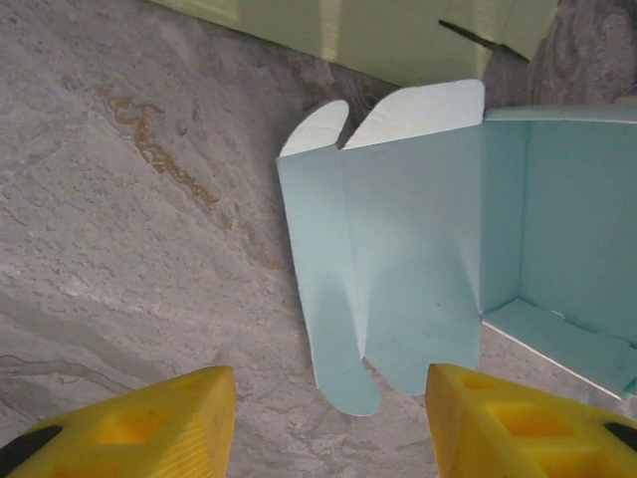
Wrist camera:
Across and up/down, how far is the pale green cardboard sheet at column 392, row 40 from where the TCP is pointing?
1.3 inches to the right and 3.1 inches up
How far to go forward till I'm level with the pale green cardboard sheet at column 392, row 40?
6.5 inches
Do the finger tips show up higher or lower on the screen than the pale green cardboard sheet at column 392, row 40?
lower
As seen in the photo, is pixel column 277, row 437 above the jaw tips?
no
